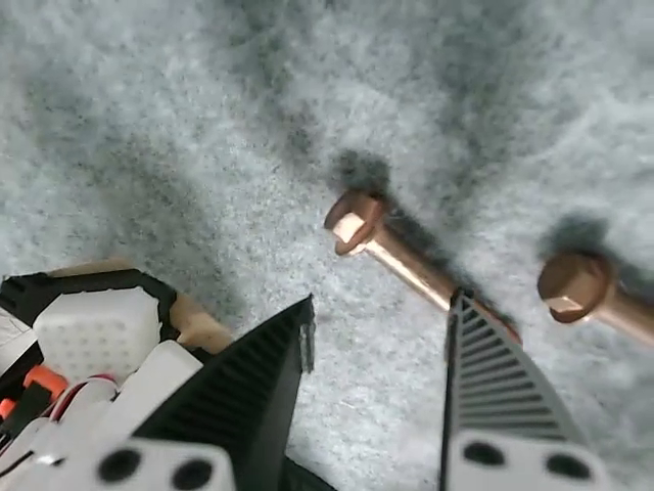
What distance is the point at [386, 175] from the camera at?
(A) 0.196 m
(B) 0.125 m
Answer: B
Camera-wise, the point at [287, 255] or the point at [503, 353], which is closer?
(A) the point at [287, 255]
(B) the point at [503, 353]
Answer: B
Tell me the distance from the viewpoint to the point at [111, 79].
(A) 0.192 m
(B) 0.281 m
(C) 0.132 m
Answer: C
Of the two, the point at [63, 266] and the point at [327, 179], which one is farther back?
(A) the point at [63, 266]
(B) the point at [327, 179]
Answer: A
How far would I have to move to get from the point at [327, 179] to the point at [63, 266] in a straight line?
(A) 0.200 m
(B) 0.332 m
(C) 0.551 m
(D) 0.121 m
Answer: D
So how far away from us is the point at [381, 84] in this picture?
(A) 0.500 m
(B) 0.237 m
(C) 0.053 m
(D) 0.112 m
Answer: D
